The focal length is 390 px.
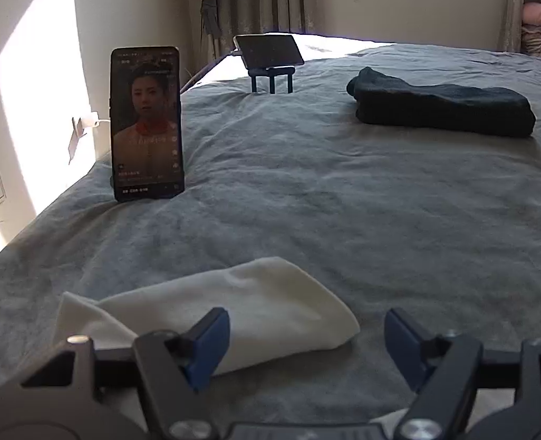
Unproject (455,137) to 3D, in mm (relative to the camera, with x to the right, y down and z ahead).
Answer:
(247, -112, 483)

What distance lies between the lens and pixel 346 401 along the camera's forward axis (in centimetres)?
18.0

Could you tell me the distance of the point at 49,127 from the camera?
1.147 m

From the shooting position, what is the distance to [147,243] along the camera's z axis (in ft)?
1.015

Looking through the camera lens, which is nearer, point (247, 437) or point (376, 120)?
point (247, 437)

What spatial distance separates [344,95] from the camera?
683mm

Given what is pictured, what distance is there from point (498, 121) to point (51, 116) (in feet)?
4.161

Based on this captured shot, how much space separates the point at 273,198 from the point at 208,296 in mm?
168

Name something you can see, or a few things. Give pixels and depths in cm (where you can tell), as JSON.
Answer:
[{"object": "bed", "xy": [363, 199], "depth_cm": 35.6}, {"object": "stand", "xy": [271, 72], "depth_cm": 72.2}, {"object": "cream sleeve", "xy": [238, 315]}]

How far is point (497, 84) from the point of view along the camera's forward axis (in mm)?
788

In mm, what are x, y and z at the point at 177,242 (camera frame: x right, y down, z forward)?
(-74, 18, 310)

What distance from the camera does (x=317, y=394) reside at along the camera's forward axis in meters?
0.185

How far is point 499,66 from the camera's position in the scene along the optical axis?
1.022 meters

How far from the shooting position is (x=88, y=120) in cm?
135.7

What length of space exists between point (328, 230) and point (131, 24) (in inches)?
69.15

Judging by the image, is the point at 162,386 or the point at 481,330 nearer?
the point at 162,386

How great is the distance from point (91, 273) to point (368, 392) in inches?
8.19

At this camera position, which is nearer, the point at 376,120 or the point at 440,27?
the point at 376,120
